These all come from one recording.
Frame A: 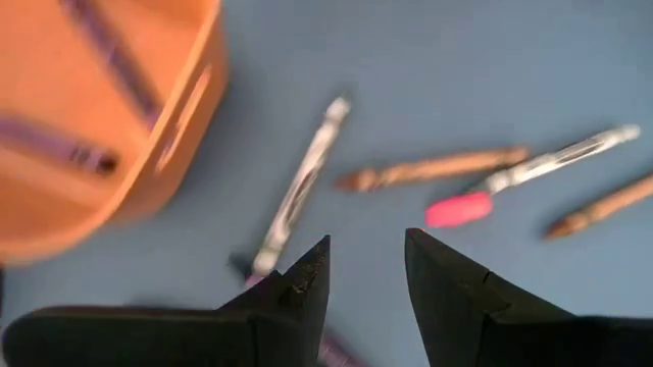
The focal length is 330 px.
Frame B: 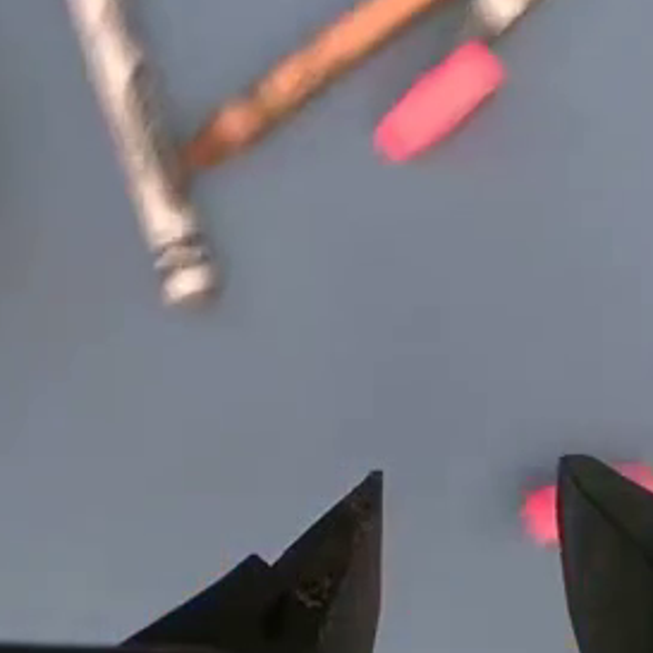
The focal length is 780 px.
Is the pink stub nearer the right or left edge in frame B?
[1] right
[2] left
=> [1] right
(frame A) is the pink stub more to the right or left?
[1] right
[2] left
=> [1] right
